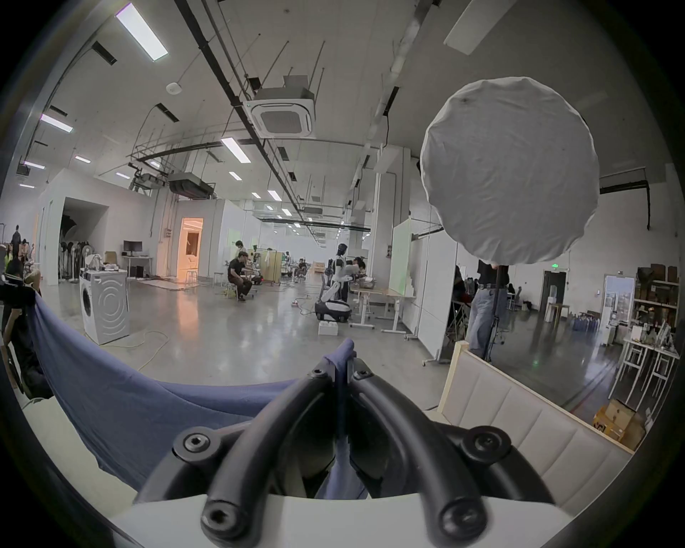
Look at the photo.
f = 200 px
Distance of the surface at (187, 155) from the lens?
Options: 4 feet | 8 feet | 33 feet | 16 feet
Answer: 16 feet
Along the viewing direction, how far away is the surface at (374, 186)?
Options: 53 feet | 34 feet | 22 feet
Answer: 22 feet
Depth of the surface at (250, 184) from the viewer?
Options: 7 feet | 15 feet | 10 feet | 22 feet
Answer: 22 feet
